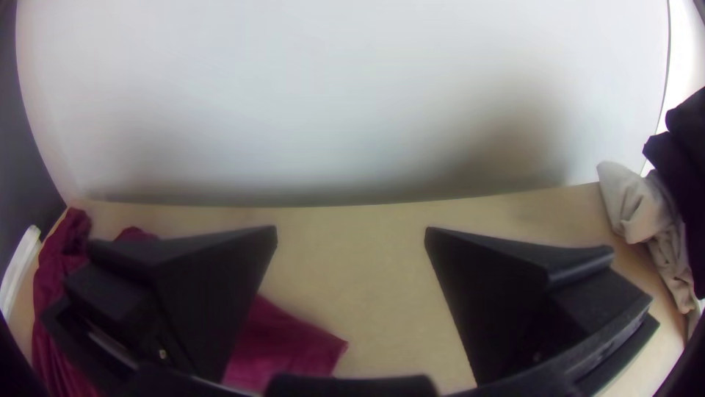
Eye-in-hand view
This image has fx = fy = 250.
- distance to the point at column 220, row 131 minus distance to the point at column 429, row 299 (meters): 0.187
- distance between the point at column 429, row 299 and the point at column 211, row 127 (meters): 0.367
- the point at column 236, row 241 vs the point at column 395, row 257 nearer: point at column 236, row 241
- distance camera to the point at column 152, row 56 (meters): 0.274
- the point at column 211, row 127 distance from lens (meters): 0.345
- the point at column 194, row 85 z-depth (meters): 0.306
- distance the point at column 220, row 131 to the point at column 152, row 56 (meters): 0.181
